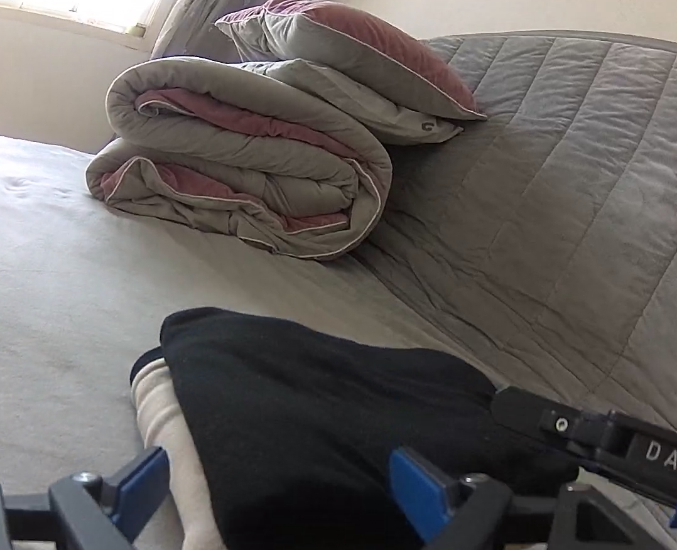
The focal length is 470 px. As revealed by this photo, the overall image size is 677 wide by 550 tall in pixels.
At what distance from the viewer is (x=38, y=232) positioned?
42.6cm

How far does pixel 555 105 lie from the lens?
74.8 cm

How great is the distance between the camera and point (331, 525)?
12.8 cm

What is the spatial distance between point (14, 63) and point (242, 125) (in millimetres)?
1722

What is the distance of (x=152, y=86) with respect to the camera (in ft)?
2.067

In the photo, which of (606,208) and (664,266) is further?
(606,208)

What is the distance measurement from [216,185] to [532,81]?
63.0 cm

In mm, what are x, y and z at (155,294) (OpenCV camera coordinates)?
(-164, 15, 401)

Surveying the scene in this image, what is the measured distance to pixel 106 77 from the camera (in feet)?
6.014

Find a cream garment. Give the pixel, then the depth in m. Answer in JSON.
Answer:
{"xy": [158, 404], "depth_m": 0.201}

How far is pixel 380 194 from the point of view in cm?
81.8

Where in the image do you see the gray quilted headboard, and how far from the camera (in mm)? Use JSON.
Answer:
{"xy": [598, 203], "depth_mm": 605}

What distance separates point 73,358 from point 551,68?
2.996ft

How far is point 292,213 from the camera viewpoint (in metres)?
0.782

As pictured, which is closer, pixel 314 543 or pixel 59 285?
pixel 314 543

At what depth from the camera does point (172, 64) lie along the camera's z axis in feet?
2.072

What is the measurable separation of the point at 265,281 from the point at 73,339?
0.320 meters

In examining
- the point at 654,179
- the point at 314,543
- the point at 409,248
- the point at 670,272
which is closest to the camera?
the point at 314,543

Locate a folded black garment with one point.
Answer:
[321, 422]

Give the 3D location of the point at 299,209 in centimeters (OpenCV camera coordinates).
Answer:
(-6.3, -11.0, 78.3)

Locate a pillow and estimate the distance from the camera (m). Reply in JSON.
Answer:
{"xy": [347, 51], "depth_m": 0.728}
